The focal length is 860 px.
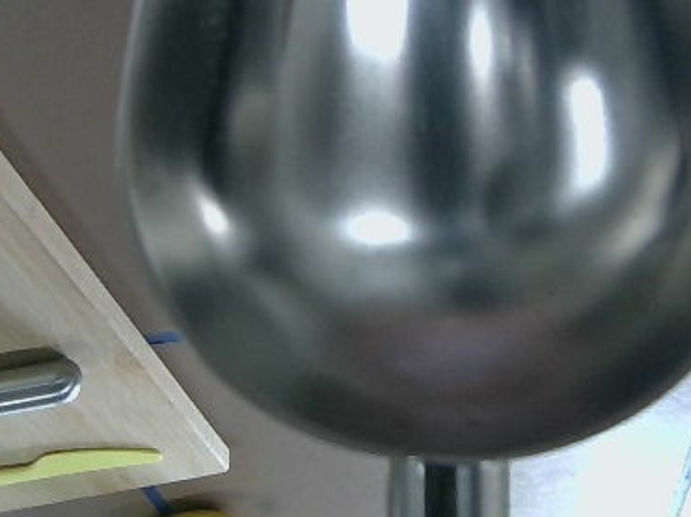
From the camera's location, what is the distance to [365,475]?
639mm

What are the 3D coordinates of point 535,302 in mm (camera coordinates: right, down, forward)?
(21, 5, 96)

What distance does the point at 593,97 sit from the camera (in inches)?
3.55

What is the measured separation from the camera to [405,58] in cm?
8.7

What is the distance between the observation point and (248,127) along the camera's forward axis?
9.4cm

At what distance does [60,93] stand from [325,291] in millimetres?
281

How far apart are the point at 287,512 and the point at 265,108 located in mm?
625

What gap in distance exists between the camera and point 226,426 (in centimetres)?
56.7

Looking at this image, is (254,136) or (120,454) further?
(120,454)

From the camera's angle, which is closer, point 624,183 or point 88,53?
point 624,183

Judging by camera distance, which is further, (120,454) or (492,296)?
(120,454)

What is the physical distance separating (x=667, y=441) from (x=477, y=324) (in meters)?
0.590

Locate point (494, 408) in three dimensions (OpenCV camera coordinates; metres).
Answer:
(0.017, 0.017, 0.098)

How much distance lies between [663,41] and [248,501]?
613 millimetres

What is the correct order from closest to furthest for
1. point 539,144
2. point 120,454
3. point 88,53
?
point 539,144 → point 88,53 → point 120,454

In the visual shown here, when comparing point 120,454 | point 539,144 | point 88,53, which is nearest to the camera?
point 539,144

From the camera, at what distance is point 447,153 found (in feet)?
0.292

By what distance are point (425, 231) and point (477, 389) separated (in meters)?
0.019

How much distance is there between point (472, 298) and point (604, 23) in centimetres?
3.3

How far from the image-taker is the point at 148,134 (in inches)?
4.08

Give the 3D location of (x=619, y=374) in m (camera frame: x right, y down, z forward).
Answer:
(0.032, 0.014, 0.101)

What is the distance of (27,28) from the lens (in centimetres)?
31.9

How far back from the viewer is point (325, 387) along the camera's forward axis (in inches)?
3.92
